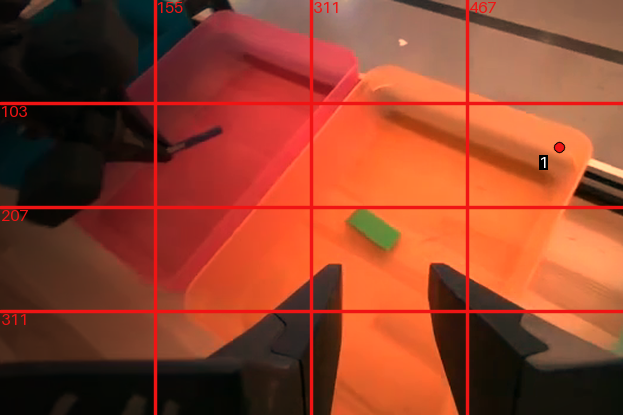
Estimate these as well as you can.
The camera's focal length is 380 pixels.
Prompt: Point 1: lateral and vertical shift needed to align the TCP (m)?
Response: 0.145 to the right, 0.002 up

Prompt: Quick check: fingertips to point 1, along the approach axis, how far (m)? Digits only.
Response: 0.192

